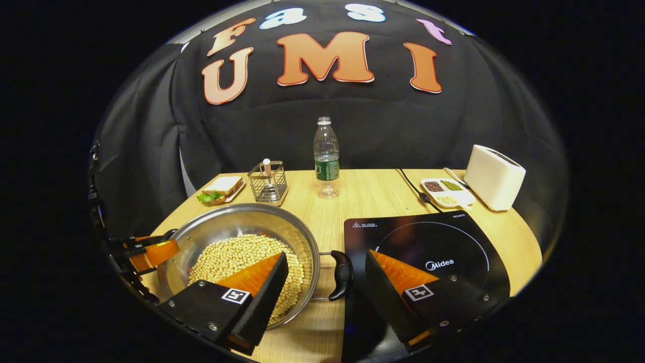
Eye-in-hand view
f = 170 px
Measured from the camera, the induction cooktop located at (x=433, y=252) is 18.6 cm away.
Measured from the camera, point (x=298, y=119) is 58.6 cm away.
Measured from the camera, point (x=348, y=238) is 23.9 cm away.
